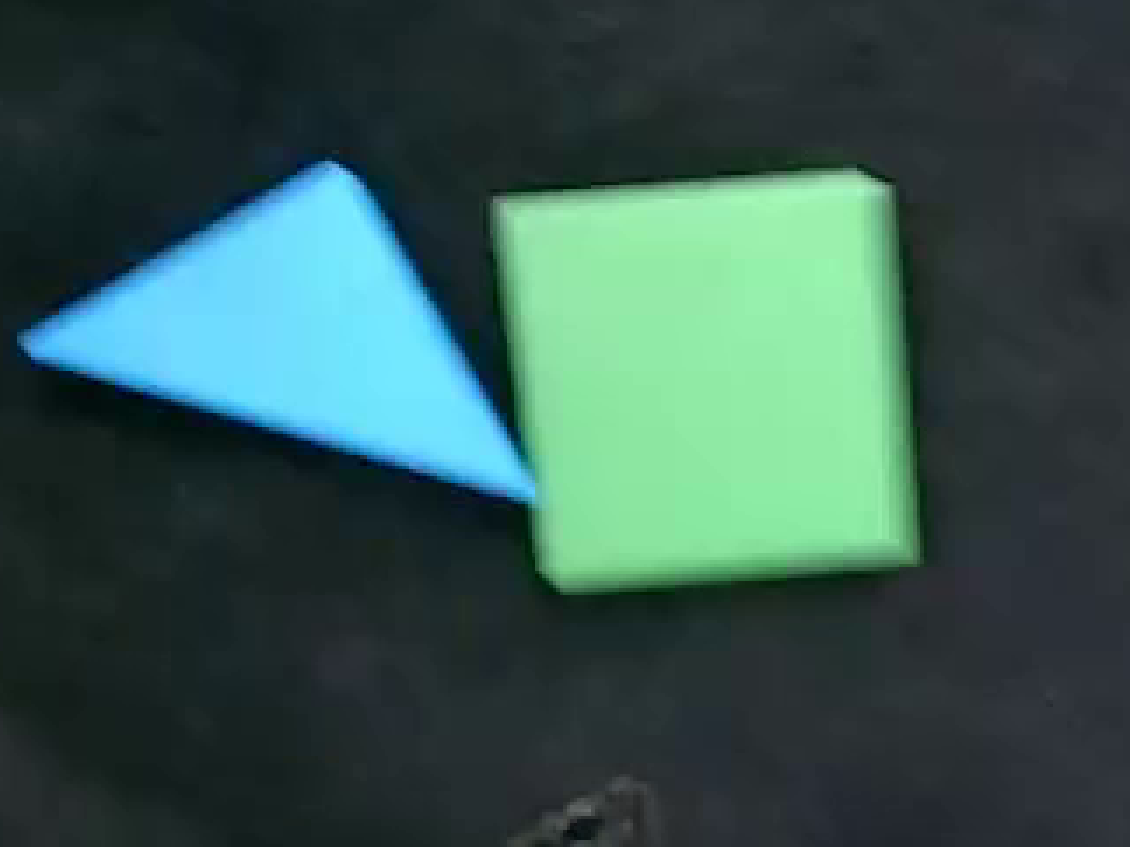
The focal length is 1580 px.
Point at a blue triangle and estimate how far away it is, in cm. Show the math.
Position in the image: (281, 330)
Endpoints: (272, 429), (347, 171)
Span in pixels = √((347 − 272)² + (429 − 171)²) = 269 px
Actual span ≈ 2.6 cm
Distance = focal length × actual span / span in pixels = 1580 × 2.6 / 269 = 15.3 cm
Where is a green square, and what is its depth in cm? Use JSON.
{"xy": [708, 372], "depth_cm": 15.6}
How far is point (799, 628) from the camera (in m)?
0.16
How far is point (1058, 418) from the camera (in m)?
0.16
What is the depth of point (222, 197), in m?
0.15
